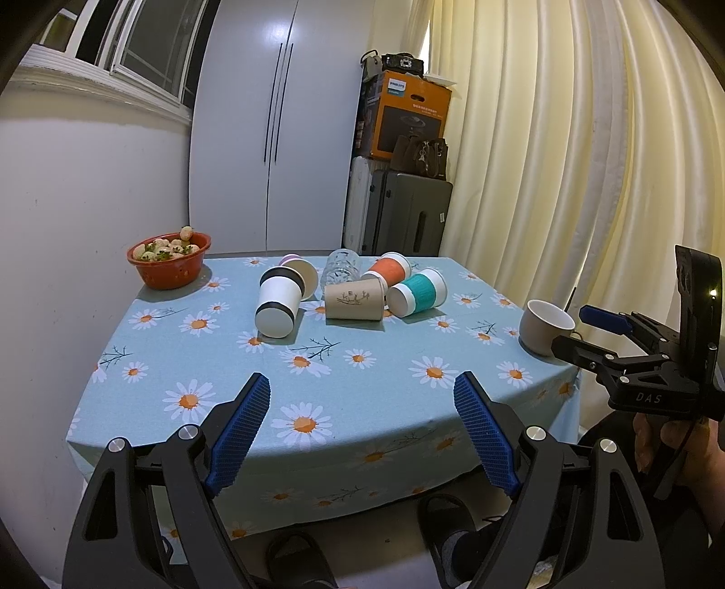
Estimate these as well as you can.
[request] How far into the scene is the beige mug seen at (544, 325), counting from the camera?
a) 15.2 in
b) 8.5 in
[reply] a)
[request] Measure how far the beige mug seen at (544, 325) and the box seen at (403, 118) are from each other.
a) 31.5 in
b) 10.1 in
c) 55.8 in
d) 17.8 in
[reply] c)
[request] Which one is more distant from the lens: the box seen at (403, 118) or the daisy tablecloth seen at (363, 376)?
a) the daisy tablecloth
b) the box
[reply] b)
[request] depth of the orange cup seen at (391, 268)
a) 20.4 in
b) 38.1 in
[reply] a)
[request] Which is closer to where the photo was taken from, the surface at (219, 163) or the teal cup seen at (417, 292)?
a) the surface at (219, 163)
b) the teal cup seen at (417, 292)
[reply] b)
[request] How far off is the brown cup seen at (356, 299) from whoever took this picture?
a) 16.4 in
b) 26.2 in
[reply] a)
